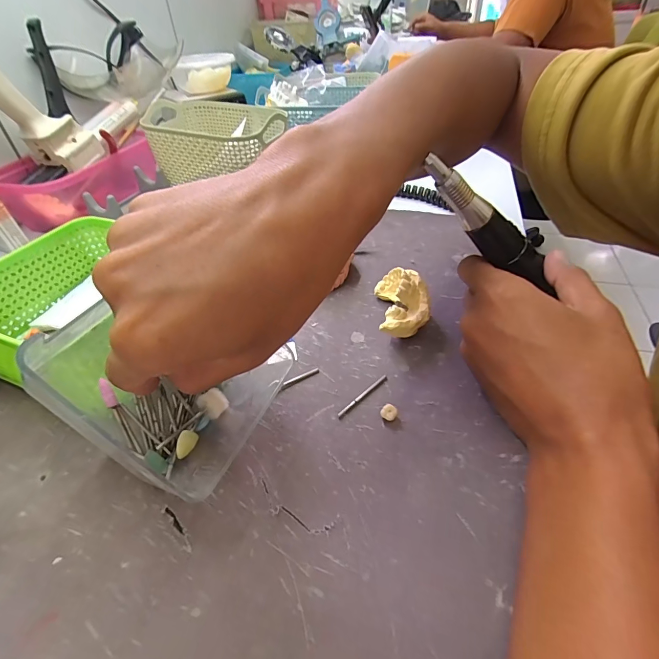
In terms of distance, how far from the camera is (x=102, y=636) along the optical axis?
15.8 cm

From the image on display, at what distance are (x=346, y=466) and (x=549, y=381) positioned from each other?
113 millimetres

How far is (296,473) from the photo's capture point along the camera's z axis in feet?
0.68

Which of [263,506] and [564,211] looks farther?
[564,211]

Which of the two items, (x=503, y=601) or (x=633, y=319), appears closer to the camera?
(x=503, y=601)

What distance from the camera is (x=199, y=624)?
158 mm

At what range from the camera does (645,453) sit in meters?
0.15

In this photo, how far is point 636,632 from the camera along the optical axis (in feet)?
0.36

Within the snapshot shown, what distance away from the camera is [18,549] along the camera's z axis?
0.603ft

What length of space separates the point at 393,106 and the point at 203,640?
0.25m

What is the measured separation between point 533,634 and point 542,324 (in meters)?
0.13

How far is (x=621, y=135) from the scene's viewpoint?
0.22 metres

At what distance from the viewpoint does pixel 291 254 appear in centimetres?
13.9

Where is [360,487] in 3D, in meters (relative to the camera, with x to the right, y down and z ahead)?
(0.016, 0.084, 0.198)

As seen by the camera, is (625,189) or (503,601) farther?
(625,189)

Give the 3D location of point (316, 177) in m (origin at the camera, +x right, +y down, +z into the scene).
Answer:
(-0.005, -0.059, 0.146)

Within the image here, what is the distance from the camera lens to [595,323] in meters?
0.19

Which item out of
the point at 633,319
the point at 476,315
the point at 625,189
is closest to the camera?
the point at 476,315

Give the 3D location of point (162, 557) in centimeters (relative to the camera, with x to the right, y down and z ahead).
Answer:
(-8.0, 10.9, 17.7)

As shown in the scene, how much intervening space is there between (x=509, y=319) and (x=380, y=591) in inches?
5.70

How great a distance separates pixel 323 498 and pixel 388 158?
16.9 cm

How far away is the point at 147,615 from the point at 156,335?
127mm

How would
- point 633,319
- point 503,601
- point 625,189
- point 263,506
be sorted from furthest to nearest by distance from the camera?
point 633,319 > point 625,189 > point 263,506 > point 503,601
